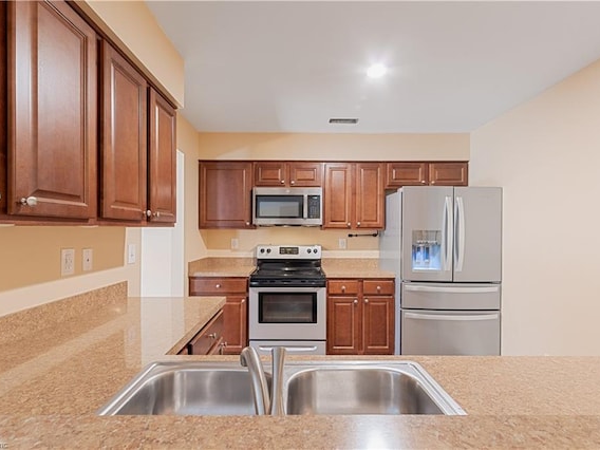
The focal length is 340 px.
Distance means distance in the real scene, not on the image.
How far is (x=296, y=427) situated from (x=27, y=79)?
1128mm

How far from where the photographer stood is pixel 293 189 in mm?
3642

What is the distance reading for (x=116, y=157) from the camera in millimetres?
1446

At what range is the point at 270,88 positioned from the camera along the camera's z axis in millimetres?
2562

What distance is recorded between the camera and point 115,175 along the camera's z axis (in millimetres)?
1440

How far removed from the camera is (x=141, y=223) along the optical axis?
169cm

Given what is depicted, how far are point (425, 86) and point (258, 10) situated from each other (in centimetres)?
140

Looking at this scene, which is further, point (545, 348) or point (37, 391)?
point (545, 348)

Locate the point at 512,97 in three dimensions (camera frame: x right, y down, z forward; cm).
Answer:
(171, -102, 267)

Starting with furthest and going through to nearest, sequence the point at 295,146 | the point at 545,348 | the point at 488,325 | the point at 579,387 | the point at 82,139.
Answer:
the point at 295,146 > the point at 488,325 > the point at 545,348 > the point at 82,139 > the point at 579,387

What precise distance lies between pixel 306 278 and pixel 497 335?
6.03 ft

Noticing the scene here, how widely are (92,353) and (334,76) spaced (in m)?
2.09

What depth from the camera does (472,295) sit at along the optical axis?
308 centimetres

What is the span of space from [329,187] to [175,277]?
181cm

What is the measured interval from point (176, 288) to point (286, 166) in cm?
168

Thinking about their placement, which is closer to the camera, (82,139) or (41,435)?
(41,435)

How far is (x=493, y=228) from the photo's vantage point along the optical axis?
121 inches

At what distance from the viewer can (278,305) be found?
10.9 ft

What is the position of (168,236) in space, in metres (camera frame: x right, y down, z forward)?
(-1.27, 0.11, 3.32)

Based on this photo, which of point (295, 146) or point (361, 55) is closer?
point (361, 55)

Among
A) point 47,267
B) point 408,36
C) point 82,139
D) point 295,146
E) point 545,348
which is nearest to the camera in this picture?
point 82,139

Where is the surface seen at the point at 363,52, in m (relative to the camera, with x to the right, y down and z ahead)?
(0.38, -1.02, 2.01)

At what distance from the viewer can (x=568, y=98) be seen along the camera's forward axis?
7.52 ft
